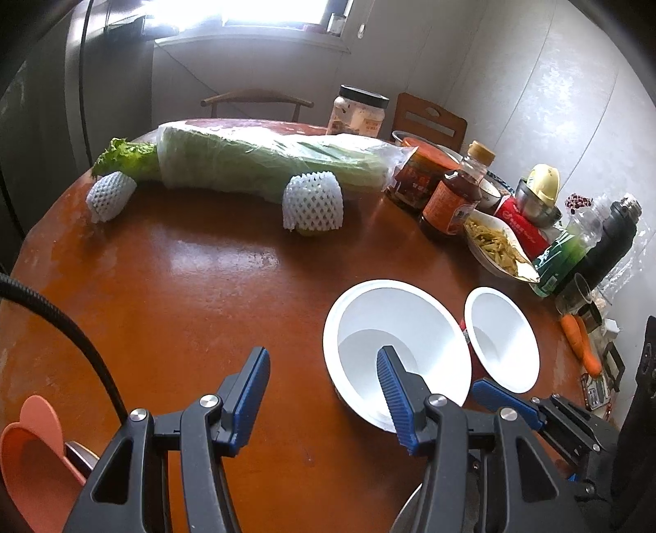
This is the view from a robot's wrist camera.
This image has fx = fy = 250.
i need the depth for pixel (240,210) approx. 26.9 cm
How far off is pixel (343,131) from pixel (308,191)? approx. 26.2 cm
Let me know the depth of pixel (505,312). approx. 21.6 cm
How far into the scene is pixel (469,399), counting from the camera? approx. 19.4 cm
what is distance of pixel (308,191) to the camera approx. 22.4 cm
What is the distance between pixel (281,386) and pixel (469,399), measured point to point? approx. 17.4 cm
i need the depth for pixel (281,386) approx. 16.9 cm
